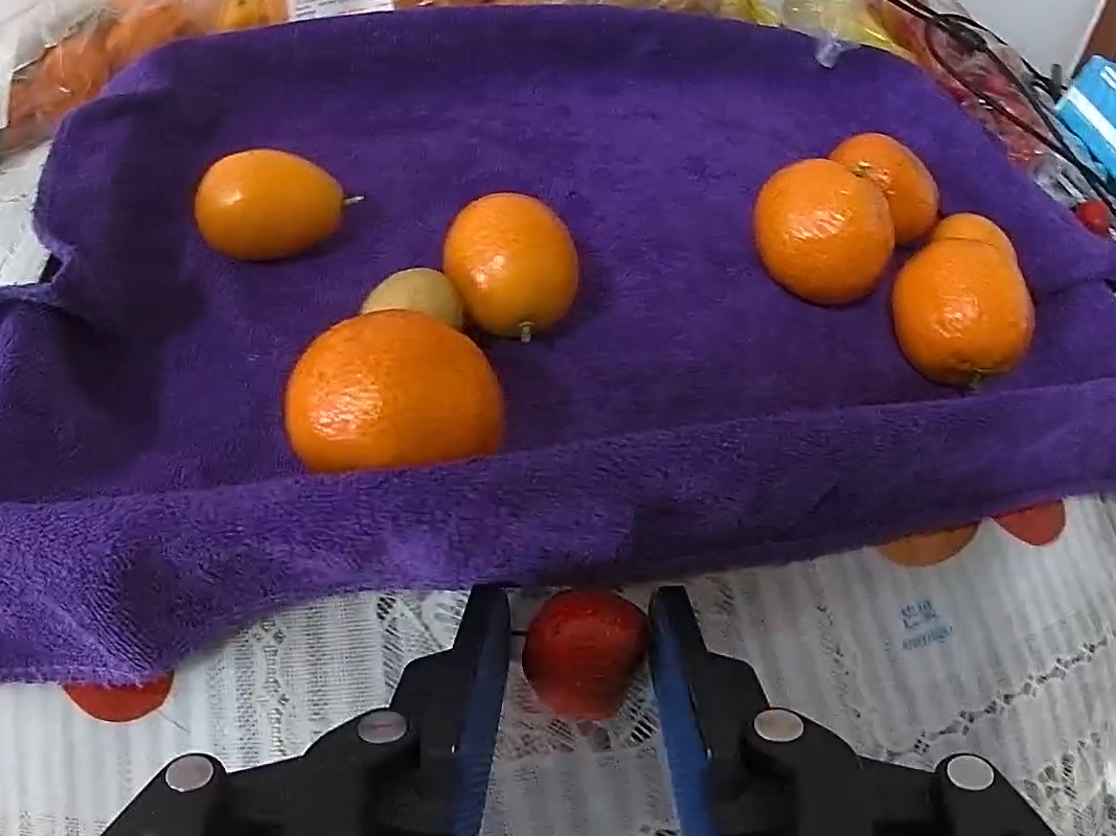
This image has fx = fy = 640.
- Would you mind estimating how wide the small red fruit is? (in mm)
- 21 millimeters.
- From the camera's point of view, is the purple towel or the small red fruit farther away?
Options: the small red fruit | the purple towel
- the purple towel
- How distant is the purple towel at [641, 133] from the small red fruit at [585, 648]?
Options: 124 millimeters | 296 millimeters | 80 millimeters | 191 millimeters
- 191 millimeters
